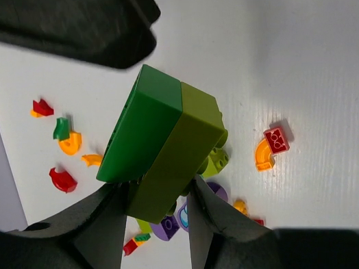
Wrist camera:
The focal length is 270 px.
Input: what is distance of the spot at (129,229) to the camera
Measure in millimetres. A rough figure will do. Format: JSON
Output: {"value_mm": 420}
Input: Which of the spot at (53,227) or the green brick at (139,132) is the shorter distance from the camera? Format: JSON
Output: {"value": "spot at (53,227)"}
Input: Tell which is farther away: the spot at (12,143) or the lime brick at (183,156). Format: JSON
Output: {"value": "spot at (12,143)"}
Input: Determine whether the spot at (241,8) is positioned farther from the camera than the spot at (165,229). Format: JSON
Output: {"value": false}
Input: What's the camera's distance to the spot at (174,35) in millimetres? A rough figure will do. Format: JSON
Output: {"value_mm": 297}
Input: Distance of the spot at (98,147) from the lens in millimetres? A rough figure will do. Format: JSON
Output: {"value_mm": 403}
Input: Please give distance of the green brick at (139,132) from the spot at (98,147). Measure in millimetres. A rough figure will do. Format: JSON
Output: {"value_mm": 317}
